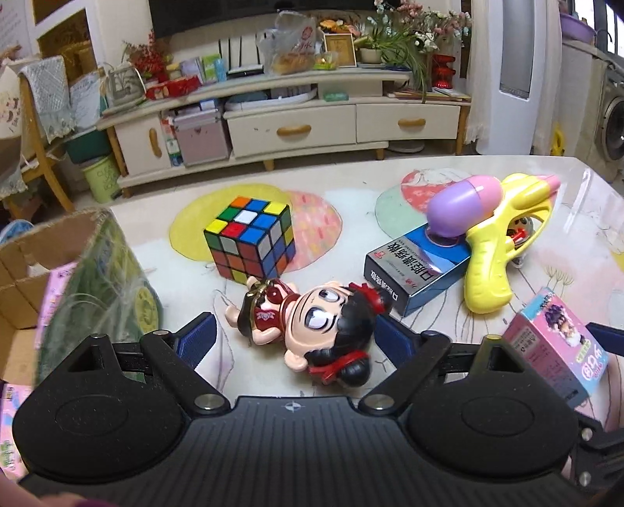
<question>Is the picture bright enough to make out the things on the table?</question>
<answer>Yes, it's well lit.</answer>
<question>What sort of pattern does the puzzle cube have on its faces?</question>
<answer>Its faces are grids of small squares in mixed colours.</answer>
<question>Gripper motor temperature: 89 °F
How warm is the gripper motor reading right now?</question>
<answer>89 °F</answer>
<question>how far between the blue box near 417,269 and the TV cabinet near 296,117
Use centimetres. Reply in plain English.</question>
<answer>Roughly 104.4 centimeters in a straight line.</answer>
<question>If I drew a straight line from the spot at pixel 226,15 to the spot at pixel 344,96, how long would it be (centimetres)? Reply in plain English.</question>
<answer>Approximately 67.1 centimeters.</answer>
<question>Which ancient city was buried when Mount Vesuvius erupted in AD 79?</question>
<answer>Pompeii was buried by that eruption, along with nearby Herculaneum.</answer>
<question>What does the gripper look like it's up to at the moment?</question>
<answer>It seems to be reaching for the doll lying on the table, perhaps to pick it up.</answer>
